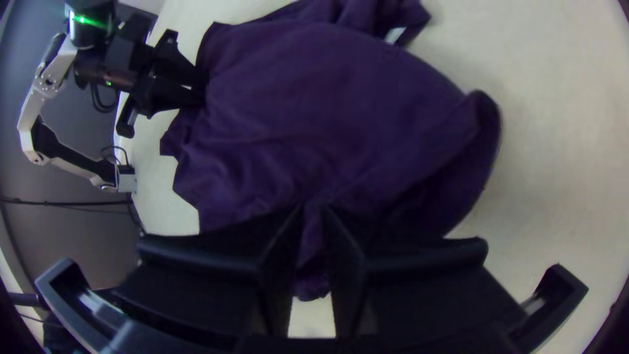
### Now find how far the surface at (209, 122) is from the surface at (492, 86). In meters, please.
~0.278 m

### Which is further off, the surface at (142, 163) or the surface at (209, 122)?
the surface at (142, 163)

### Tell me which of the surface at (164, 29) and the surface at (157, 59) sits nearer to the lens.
the surface at (157, 59)

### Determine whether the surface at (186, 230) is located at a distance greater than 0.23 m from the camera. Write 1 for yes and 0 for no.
1

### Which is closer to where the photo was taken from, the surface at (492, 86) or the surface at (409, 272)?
the surface at (409, 272)

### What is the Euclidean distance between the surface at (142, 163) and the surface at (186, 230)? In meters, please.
~0.287 m

